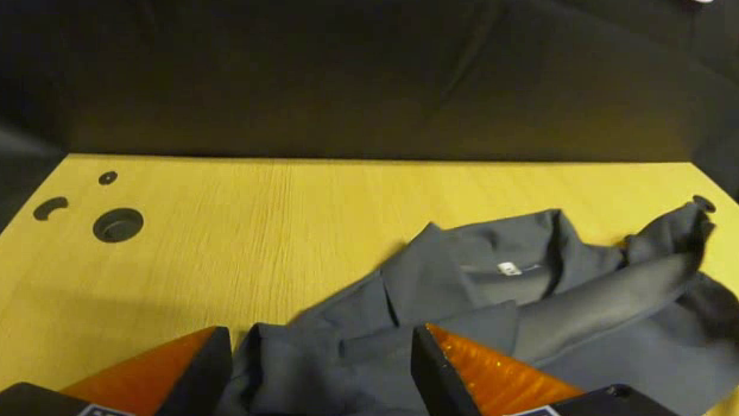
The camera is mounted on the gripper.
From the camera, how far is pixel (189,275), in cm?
Somewhere near 28.9cm.
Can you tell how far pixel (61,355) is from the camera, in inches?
The depth is 7.7in.
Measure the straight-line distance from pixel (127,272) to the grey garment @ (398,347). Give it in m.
0.232m
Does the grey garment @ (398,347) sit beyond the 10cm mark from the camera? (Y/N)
Y
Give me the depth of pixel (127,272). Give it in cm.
Roughly 27.6cm.
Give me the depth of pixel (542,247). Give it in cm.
It's about 36.1cm away.
